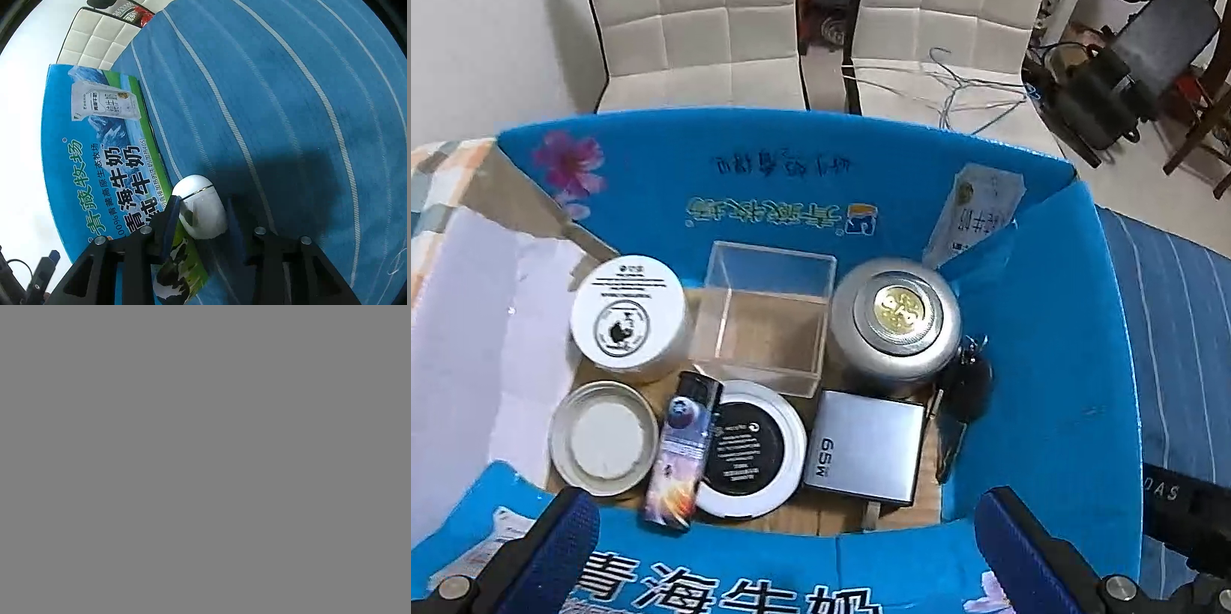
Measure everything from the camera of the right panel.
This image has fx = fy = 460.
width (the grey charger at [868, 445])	6 centimetres
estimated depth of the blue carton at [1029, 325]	22 centimetres
